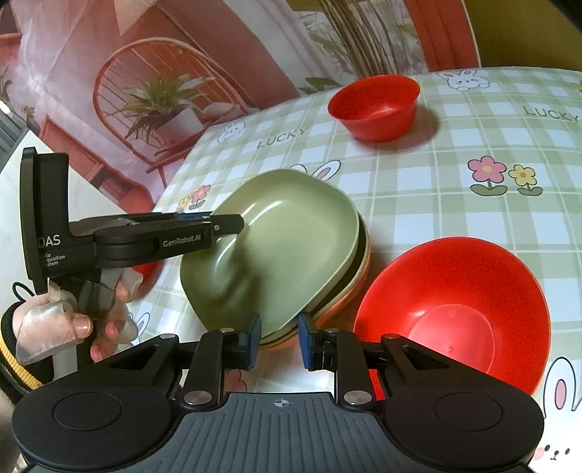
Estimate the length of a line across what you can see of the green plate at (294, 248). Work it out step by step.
Physical size ≈ 14.7 cm
Opposite edges: (201, 322), (335, 188)
Size in pixels = √((335 - 201)² + (322 - 188)²) = 190 px
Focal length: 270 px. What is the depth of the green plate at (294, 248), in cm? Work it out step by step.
Depth = focal length × physical size / size in pixels = 270 × 14.7 / 190 = 20.9 cm
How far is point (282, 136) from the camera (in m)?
0.406
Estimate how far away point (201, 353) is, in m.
0.076
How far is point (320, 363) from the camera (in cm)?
9.6
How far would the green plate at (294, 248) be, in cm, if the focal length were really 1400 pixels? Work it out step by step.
Depth = focal length × physical size / size in pixels = 1400 × 14.7 / 190 = 108.3 cm
